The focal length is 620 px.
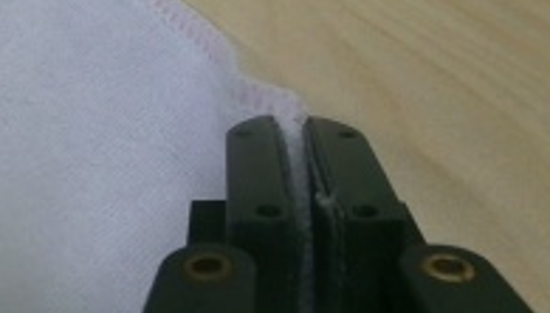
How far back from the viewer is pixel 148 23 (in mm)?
123

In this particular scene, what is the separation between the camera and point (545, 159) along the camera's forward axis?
12.0 cm

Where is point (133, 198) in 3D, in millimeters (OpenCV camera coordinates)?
(-23, 7, 99)

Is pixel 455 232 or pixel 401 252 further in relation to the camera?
pixel 455 232

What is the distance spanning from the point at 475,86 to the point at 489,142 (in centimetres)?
1.3

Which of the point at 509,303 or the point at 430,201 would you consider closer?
the point at 509,303

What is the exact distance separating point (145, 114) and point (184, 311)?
0.054 meters

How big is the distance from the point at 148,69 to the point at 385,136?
4.8 cm

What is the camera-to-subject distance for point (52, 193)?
0.333ft

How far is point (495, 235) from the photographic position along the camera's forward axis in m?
0.114

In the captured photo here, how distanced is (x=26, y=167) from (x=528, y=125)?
3.75 inches

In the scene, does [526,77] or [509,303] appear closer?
[509,303]

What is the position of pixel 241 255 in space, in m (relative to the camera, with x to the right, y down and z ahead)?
(-0.004, 0.011, 0.072)

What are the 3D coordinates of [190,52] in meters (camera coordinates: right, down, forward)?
(-0.017, -0.020, 0.118)

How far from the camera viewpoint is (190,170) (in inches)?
4.02

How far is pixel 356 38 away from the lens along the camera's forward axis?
13.3 cm

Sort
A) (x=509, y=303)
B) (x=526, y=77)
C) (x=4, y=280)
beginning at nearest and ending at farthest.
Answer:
(x=509, y=303) → (x=4, y=280) → (x=526, y=77)

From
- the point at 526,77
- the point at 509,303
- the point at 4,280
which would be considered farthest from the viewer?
the point at 526,77

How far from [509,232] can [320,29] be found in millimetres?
56

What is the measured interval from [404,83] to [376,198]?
0.054 m

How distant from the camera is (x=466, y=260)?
72 mm

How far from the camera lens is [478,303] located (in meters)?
0.065

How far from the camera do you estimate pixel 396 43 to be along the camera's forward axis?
13.2cm
